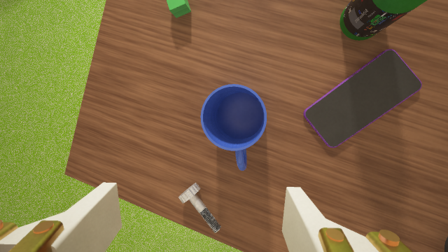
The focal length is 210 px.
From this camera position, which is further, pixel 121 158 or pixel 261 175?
pixel 121 158

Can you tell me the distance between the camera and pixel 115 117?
1.310 ft

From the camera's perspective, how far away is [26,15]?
151.7cm

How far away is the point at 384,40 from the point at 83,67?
1702 millimetres

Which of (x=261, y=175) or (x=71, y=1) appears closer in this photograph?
(x=261, y=175)

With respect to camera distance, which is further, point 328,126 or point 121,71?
point 121,71

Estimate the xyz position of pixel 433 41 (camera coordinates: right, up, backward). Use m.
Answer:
(0.299, 0.121, -0.303)

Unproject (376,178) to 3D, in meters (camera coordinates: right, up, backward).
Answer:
(0.237, -0.081, -0.329)

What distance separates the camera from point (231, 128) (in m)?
0.359

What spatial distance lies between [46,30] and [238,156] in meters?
1.908

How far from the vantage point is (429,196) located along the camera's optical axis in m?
0.318

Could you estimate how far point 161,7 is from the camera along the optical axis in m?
0.368

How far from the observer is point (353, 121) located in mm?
322

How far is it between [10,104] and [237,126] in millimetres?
2063

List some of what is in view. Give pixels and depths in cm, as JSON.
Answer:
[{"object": "block", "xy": [178, 7], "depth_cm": 33.6}, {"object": "phone", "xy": [363, 98], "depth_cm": 31.7}, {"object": "bolt", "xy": [199, 206], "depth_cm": 35.5}, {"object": "mug", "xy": [234, 120], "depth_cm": 35.7}]

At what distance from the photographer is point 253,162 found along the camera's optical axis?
0.360m

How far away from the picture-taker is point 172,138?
38.3 centimetres

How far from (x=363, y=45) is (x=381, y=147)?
15.9cm
